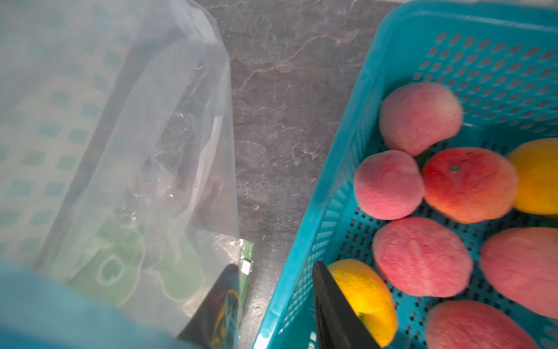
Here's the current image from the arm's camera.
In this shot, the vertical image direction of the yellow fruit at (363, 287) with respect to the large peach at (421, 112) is down.
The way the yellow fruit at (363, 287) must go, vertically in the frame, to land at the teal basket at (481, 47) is up.
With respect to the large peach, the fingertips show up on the left side of the frame.
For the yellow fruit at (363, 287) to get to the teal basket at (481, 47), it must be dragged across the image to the right.
